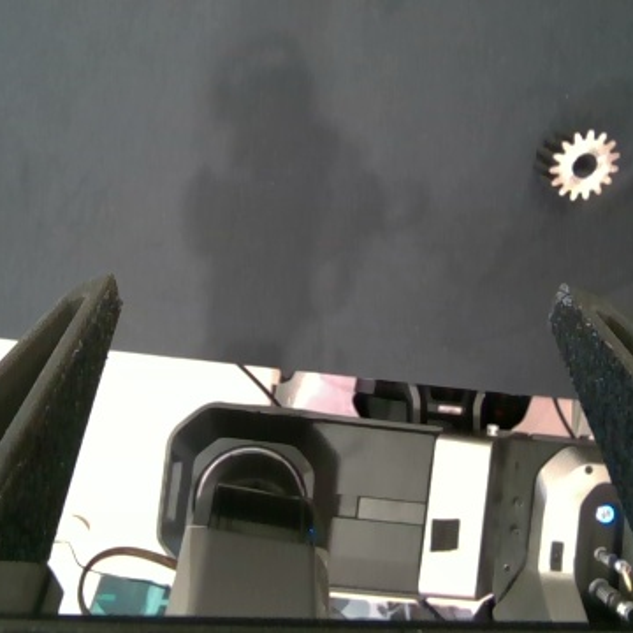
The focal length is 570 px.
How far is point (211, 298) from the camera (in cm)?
40.7
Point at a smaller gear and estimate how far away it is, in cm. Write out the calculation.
Location: (579, 157)
Edge pixels: (571, 137), (592, 193)
Size in pixels = sqrt((592 - 571)**2 + (193 - 137)**2) = 60 px
Actual size ~ 3.8 cm
Depth = focal length * actual size / size in pixels = 570 * 3.8 / 60 = 36.1 cm
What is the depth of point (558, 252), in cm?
39.3
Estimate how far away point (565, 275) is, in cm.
40.0
